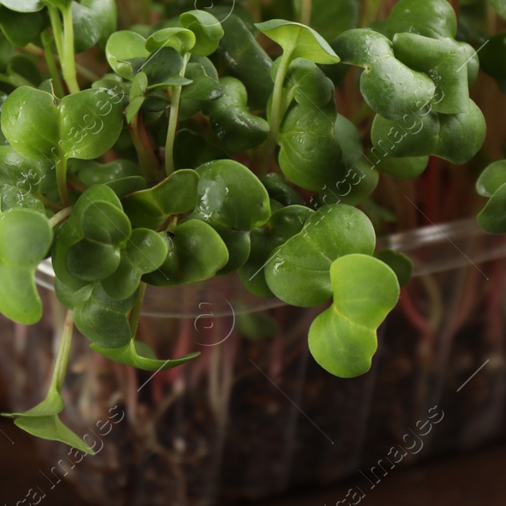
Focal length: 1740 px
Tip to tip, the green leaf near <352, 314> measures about 1.7 centimetres.
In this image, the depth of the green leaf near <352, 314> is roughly 24.4 centimetres.
